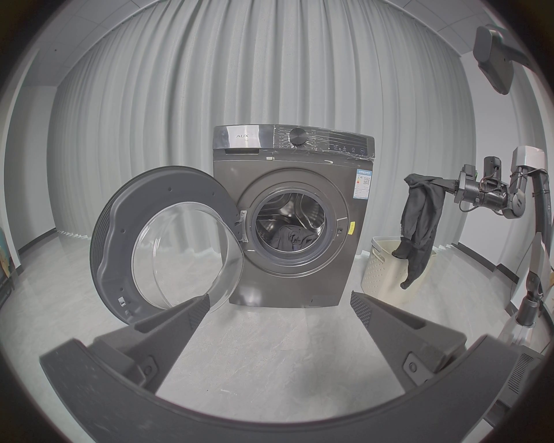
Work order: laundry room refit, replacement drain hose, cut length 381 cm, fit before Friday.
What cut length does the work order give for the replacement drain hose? The work order gives a cut length of 381 cm.
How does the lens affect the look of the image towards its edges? The wide-angle lens bends the scene and leaves dark, rounded corners.
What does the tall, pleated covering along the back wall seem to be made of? Fabric
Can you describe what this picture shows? A robot arm holds a dark piece of clothing over a pale basket beside a dark grey front-loading washing machine with its round door open.
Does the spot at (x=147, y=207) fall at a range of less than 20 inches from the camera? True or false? True
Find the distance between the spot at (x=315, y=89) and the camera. Roughly 32.2 inches
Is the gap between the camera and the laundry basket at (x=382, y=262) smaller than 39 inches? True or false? True
